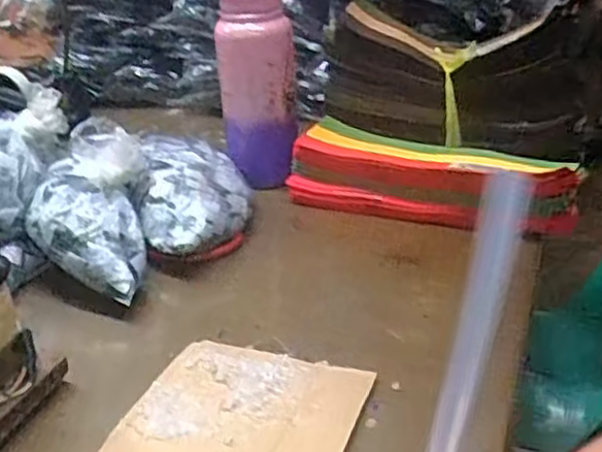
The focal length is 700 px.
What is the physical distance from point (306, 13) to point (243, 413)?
66.1cm

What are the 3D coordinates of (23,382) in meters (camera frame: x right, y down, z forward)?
(-0.208, 0.117, 0.509)

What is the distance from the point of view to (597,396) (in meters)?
0.961

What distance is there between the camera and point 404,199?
2.505ft

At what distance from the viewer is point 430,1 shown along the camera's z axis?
0.851 meters

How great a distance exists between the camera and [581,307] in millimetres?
990

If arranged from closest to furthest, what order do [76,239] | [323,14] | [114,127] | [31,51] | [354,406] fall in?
[354,406] → [76,239] → [114,127] → [323,14] → [31,51]

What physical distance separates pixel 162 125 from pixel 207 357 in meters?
0.753

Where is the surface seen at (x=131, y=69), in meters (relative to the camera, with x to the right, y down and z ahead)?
(-0.297, -0.274, 1.204)

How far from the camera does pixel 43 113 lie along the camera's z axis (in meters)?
0.754

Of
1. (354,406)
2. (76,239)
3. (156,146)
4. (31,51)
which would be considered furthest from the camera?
(31,51)

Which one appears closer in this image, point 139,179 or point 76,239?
point 76,239

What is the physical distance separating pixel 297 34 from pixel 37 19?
52.6 centimetres

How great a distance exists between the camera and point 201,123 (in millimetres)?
1142

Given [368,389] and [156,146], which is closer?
[368,389]

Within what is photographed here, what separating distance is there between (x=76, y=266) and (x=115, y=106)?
68.7 cm

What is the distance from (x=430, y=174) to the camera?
739 millimetres

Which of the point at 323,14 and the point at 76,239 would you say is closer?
the point at 76,239

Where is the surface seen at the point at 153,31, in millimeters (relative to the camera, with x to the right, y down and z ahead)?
(-249, -327, 1157)

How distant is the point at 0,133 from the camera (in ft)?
2.369

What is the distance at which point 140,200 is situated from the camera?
72.5 centimetres

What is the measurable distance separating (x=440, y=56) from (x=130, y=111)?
0.652m

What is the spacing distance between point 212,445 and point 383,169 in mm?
389
